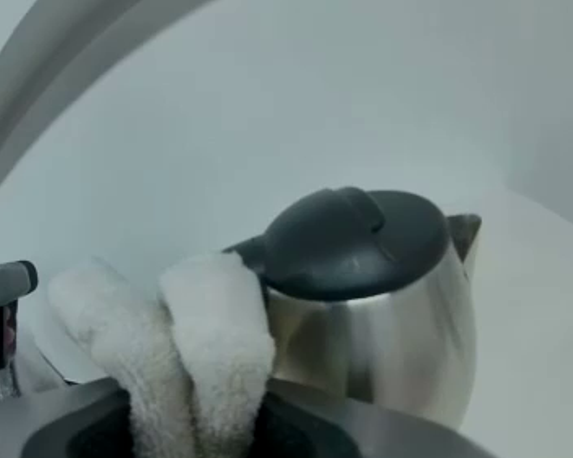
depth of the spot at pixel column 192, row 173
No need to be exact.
Depth: 0.50 m.
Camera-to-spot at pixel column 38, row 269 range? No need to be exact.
Estimated at 0.66 m.
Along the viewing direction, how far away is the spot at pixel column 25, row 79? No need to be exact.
Close to 0.34 m.
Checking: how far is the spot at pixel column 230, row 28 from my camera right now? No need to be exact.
About 0.38 m from the camera.
